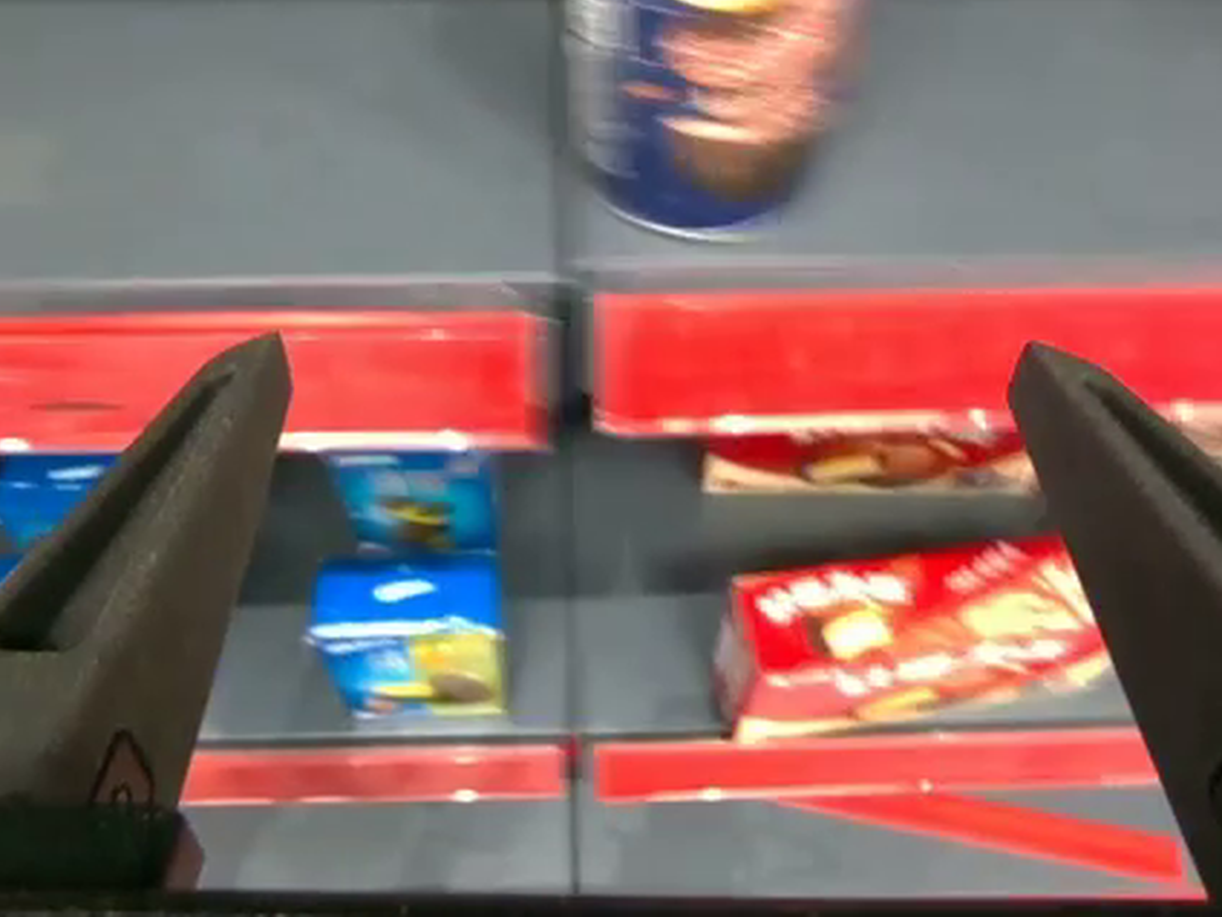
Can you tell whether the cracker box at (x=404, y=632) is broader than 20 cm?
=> No.
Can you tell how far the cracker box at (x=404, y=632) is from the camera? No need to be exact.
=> 47 cm.
